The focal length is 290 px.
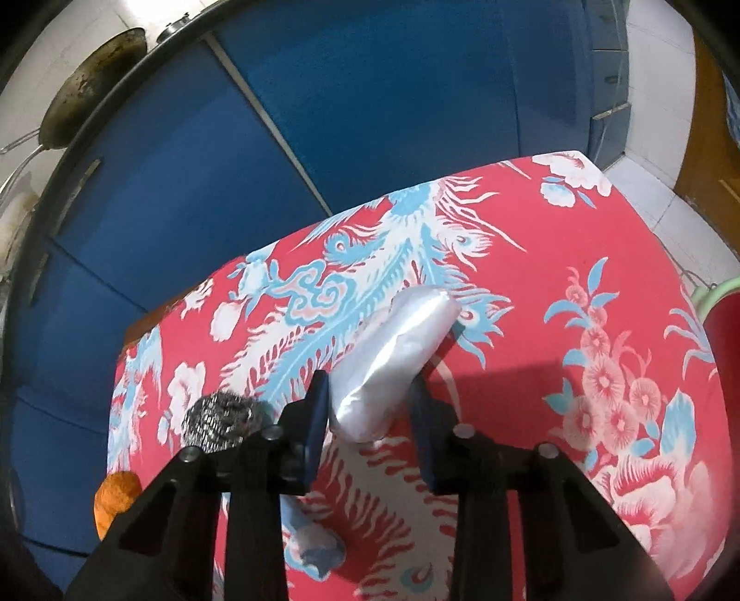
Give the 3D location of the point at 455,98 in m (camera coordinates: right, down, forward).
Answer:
(0.152, -0.365, 0.382)

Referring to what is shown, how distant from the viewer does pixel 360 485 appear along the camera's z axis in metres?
0.114

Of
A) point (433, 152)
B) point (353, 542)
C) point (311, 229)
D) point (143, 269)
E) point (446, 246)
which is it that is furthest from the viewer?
point (433, 152)

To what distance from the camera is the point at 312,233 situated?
0.211 meters

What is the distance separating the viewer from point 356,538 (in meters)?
0.101

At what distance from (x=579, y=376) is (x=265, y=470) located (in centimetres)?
12.8

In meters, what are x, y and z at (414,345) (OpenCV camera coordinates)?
(0.018, 0.016, 0.111)

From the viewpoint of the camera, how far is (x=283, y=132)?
0.333 metres

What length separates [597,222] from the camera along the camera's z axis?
0.126 metres

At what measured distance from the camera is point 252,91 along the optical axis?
268 mm

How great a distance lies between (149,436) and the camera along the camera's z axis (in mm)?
187

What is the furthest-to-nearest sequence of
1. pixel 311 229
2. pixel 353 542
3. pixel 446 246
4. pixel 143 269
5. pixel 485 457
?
pixel 143 269, pixel 311 229, pixel 446 246, pixel 353 542, pixel 485 457

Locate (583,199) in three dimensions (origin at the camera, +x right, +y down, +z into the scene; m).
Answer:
(0.140, -0.070, 0.136)

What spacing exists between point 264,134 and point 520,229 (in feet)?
1.151

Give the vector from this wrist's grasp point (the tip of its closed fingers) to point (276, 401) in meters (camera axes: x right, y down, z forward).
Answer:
(-0.055, 0.019, 0.025)

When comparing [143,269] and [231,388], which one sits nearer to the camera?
[231,388]

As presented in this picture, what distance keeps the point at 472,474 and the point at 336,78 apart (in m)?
0.438

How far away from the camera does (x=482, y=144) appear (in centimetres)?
48.1

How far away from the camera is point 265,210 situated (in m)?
0.409

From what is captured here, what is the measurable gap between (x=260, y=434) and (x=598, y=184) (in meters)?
0.237

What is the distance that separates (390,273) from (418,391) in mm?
82

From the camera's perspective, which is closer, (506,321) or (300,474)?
(300,474)

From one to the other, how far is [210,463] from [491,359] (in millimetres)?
121

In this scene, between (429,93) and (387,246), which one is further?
(429,93)

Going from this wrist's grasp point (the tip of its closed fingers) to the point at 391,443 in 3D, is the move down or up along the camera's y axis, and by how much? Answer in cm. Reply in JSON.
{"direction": "down", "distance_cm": 2.7}

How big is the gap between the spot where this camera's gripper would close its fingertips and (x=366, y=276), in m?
0.069

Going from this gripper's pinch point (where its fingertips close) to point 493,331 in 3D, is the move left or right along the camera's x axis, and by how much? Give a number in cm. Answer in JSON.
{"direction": "right", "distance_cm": 5.9}
